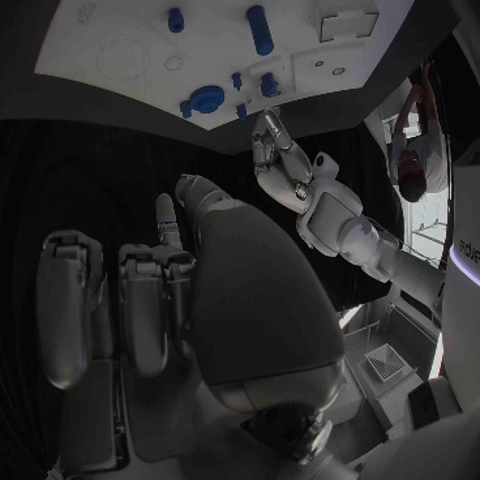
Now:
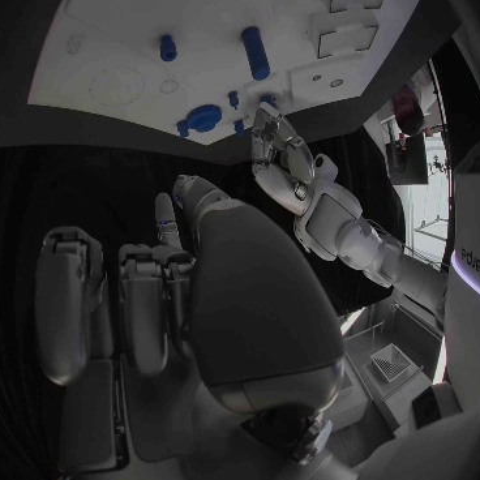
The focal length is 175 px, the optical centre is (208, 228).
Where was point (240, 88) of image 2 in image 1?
[243, 69]
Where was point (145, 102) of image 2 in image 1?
[150, 78]
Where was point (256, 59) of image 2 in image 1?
[260, 36]
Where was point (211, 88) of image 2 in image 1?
[215, 67]
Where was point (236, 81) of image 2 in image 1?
[240, 62]
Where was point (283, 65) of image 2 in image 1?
[286, 49]
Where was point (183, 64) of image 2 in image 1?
[189, 40]
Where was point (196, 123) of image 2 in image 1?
[199, 103]
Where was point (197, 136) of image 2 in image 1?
[199, 118]
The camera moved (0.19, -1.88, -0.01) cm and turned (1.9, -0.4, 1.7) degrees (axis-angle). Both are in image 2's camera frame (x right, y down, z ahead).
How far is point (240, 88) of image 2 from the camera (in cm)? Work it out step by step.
In image 1: (243, 69)
Lens distortion: too large to triangulate
Depth by eye ≈ 22.6 cm
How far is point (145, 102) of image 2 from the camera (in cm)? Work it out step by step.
In image 1: (150, 78)
Lens distortion: too large to triangulate
Depth by eye ≈ 20.5 cm
